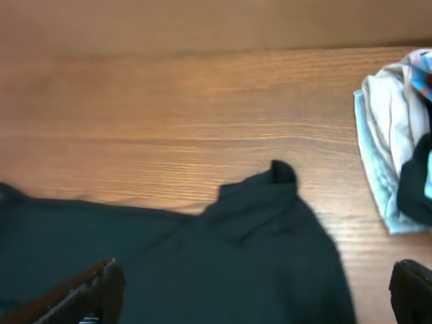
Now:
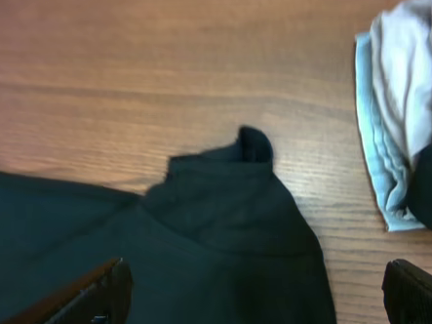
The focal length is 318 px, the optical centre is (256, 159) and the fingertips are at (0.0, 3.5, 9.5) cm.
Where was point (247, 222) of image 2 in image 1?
[279, 230]
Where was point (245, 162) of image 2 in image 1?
[276, 183]
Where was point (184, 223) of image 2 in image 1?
[233, 234]
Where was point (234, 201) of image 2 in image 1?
[269, 215]
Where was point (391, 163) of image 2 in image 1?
[387, 181]
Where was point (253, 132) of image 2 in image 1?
[280, 163]
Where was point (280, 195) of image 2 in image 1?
[304, 210]
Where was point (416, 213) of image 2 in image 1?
[405, 211]
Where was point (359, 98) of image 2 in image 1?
[359, 135]
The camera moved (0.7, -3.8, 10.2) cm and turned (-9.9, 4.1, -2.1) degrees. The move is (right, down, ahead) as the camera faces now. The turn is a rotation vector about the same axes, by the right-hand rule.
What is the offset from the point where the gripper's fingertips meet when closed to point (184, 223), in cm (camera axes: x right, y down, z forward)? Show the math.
In image 1: (233, 234)
Lens distortion: small
Without the rotation = (233, 234) rotated by (9.9, -4.1, 2.1) degrees = (209, 177)
Disparity in y = 177 − 223 = -46 px
Pixels from centre = 177 − 159 = 18 px
Depth = (focal length × move down − pixels from centre × move ahead) / disparity = (318 × (-3.8) − 18 × 10.2) / (-46) = (-1208.4 − 183.6) / (-46) = -1392 / (-46) = 30.3 cm
Right of the camera = (x − centre x) × depth / focal length = (184 − 256) × 30.3 / 318 = -6.9 cm
Down from the camera = (y − centre y) × depth / focal length = (223 − 159) × 30.3 / 318 = 6.1 cm
From the fingertips = (right, down, depth) − fingertips = (-6.9, 6.1, 30.3) − (0.0, 3.5, 9.5) = (-6.9, 2.6, 20.8) cm
If I closed now, would that point be between the fingertips? no
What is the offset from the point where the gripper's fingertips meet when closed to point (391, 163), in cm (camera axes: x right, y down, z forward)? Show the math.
In image 1: (387, 181)
Lens distortion: small
Without the rotation = (387, 181) rotated by (9.9, -4.1, 2.1) degrees = (361, 130)
Disparity in y = 130 − 163 = -33 px
Pixels from centre = 130 − 159 = -29 px
Depth = (focal length × move down − pixels from centre × move ahead) / disparity = (318 × (-3.8) − (-29) × 10.2) / (-33) = (-1208.4 − (-295.8)) / (-33) = -912.6 / (-33) = 27.7 cm
Right of the camera = (x − centre x) × depth / focal length = (391 − 256) × 27.7 / 318 = 11.8 cm
Down from the camera = (y − centre y) × depth / focal length = (163 − 159) × 27.7 / 318 = 0.3 cm
From the fingertips = (right, down, depth) − fingertips = (11.8, 0.3, 27.7) − (0.0, 3.5, 9.5) = (11.8, -3.2, 18.2) cm
If I closed now, would that point be between the fingertips? no
